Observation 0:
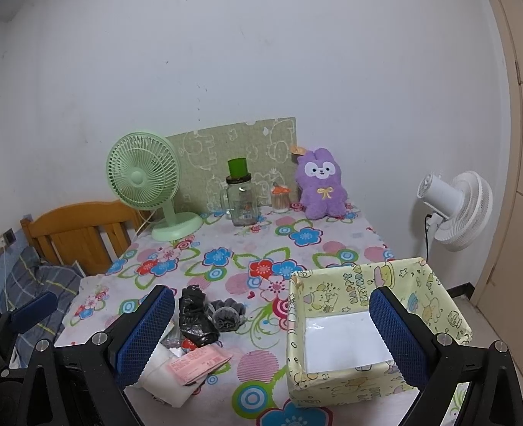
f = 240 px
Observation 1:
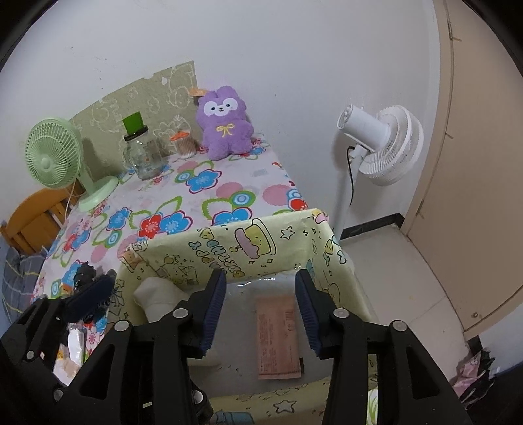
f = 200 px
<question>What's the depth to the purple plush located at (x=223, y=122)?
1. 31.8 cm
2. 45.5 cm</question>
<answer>2. 45.5 cm</answer>
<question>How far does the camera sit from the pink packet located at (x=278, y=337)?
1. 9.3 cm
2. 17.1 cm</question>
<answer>2. 17.1 cm</answer>
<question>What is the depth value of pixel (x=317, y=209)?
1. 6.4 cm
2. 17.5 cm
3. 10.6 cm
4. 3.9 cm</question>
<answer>2. 17.5 cm</answer>
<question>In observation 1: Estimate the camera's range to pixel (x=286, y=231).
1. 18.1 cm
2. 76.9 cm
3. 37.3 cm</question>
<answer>1. 18.1 cm</answer>
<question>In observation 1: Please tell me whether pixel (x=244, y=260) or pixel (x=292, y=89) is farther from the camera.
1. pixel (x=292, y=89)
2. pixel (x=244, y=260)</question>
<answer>1. pixel (x=292, y=89)</answer>
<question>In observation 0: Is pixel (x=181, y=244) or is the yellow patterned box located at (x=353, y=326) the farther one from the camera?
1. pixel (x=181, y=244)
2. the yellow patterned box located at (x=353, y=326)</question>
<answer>1. pixel (x=181, y=244)</answer>
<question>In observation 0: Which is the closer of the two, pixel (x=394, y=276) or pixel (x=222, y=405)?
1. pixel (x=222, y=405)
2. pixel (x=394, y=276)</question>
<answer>1. pixel (x=222, y=405)</answer>
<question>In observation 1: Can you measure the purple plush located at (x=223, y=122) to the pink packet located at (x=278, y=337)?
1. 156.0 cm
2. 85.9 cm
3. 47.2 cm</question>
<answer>3. 47.2 cm</answer>
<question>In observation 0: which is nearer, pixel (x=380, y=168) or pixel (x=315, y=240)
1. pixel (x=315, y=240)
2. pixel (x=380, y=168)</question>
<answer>1. pixel (x=315, y=240)</answer>
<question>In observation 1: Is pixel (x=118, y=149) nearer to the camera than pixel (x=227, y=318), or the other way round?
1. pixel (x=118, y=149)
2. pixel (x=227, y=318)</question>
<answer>2. pixel (x=227, y=318)</answer>
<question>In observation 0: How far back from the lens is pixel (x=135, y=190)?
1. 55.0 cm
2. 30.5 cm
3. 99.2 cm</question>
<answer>1. 55.0 cm</answer>
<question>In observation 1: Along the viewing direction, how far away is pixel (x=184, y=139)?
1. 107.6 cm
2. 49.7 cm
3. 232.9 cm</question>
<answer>2. 49.7 cm</answer>
